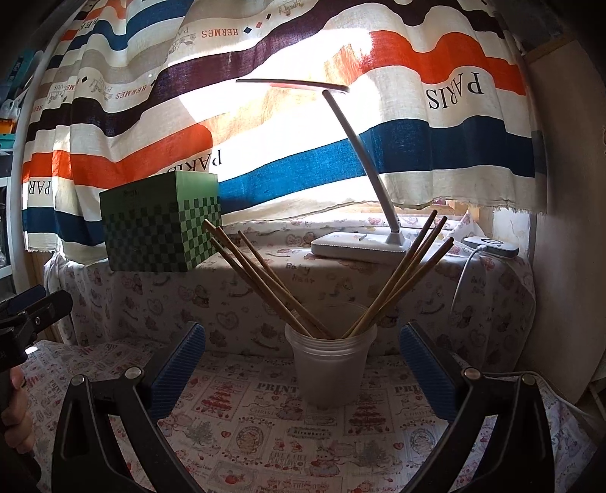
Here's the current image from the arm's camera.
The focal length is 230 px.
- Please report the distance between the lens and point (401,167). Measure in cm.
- 24.5 cm
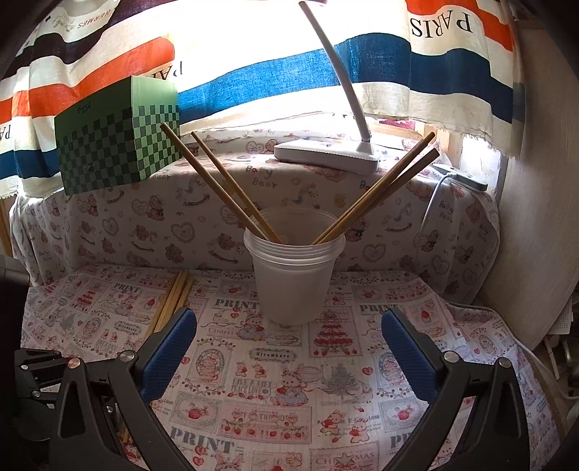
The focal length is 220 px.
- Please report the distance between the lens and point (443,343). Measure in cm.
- 19.3 cm
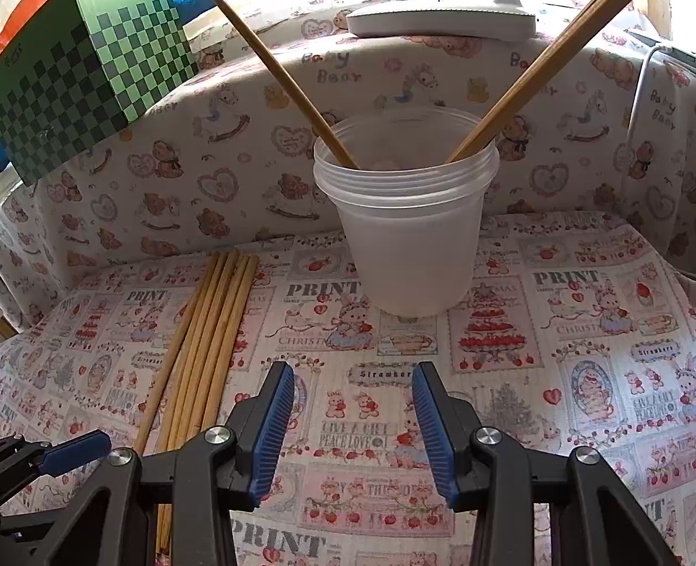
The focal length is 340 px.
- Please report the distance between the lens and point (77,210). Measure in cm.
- 26.8 cm
